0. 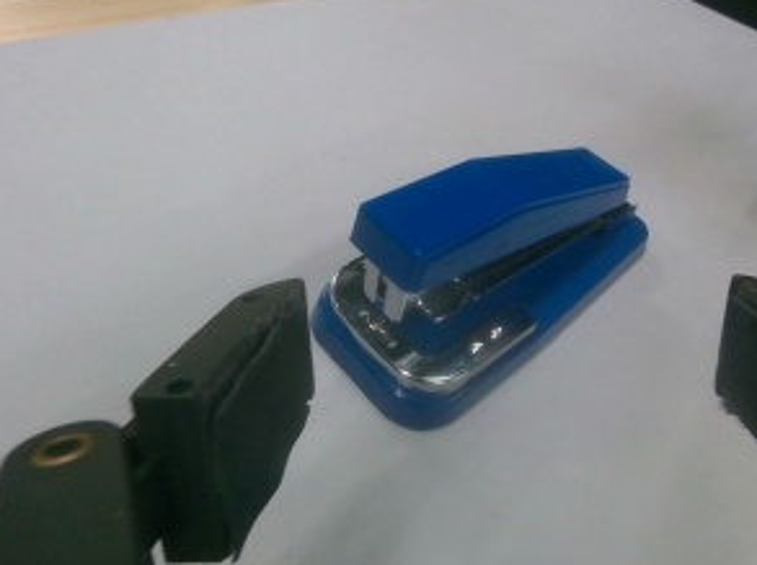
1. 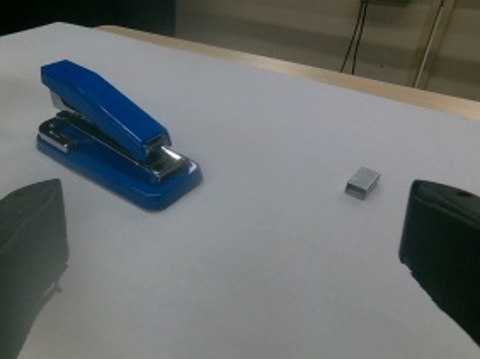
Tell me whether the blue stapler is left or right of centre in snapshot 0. right
